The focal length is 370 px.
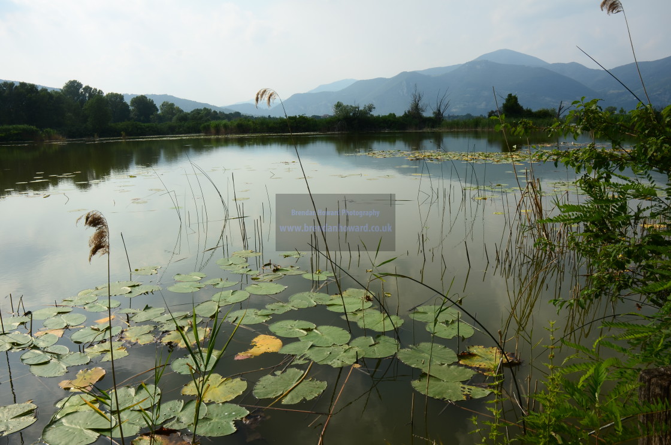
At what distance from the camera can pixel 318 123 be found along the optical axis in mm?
27906

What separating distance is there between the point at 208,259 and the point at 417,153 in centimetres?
837

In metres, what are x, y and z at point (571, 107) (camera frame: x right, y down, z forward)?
(1.30, -0.63, 2.04)

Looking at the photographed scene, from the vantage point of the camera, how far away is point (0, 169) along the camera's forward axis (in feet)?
30.4

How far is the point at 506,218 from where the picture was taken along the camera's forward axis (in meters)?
4.16

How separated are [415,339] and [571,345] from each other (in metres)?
1.10

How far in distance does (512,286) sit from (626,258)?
1204 millimetres

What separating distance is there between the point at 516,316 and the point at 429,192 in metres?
3.46

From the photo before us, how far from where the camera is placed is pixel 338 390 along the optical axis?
5.53ft

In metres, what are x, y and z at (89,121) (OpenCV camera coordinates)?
(-21.65, -8.89, 32.56)

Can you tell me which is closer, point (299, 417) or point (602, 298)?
point (299, 417)

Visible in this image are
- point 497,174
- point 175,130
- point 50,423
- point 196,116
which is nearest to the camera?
point 50,423

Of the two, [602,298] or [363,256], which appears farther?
[363,256]

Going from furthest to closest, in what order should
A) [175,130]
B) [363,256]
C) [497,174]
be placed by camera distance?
[175,130], [497,174], [363,256]

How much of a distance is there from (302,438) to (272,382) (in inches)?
13.5

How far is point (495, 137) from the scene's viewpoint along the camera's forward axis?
55.4ft

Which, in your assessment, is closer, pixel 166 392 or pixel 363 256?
pixel 166 392

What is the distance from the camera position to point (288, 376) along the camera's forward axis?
69.2 inches

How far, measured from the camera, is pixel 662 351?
1.17 metres

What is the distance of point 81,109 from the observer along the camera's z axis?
3750cm

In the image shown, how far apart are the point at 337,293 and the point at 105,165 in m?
9.70

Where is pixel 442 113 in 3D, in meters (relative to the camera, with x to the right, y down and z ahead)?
(7.22, -7.39, 24.98)

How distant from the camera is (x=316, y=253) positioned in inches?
134
